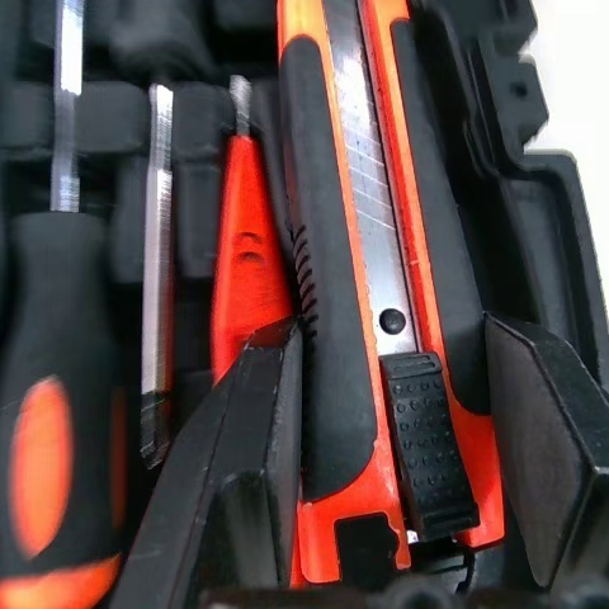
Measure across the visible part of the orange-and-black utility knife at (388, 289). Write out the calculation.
Physical span ≈ 3.9 cm
Edge pixels: (300, 292), (476, 287)
Span in the image = √((476 - 300)² + (292 - 287)²) = 176 px
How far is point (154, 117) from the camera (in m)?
0.118
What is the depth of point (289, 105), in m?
0.119
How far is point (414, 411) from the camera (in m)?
0.095
